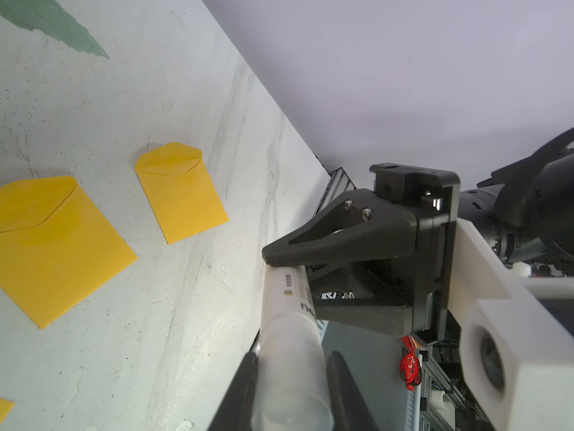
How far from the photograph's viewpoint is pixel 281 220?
1.797ft

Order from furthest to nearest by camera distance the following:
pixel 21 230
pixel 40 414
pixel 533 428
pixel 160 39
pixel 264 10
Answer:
pixel 264 10, pixel 160 39, pixel 21 230, pixel 40 414, pixel 533 428

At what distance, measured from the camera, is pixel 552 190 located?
145 mm

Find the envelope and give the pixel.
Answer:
(44, 248)

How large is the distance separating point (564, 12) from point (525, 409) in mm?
634

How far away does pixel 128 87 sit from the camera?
1.350 feet

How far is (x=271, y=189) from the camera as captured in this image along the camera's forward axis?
0.555 m

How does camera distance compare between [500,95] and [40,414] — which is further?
[500,95]

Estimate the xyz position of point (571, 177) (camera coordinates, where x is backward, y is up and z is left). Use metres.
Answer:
(-0.137, 0.019, -0.154)

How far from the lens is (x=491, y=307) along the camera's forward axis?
0.296 ft

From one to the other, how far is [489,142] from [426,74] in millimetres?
212

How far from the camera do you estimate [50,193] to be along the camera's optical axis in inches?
11.62

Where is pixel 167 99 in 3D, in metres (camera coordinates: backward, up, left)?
(-0.451, 0.183, 0.201)

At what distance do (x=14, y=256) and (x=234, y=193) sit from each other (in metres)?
0.289

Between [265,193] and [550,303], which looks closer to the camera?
[550,303]

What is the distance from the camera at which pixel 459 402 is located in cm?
78.5

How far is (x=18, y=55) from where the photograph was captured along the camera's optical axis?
1.076 feet

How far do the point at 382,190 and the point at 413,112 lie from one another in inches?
21.29
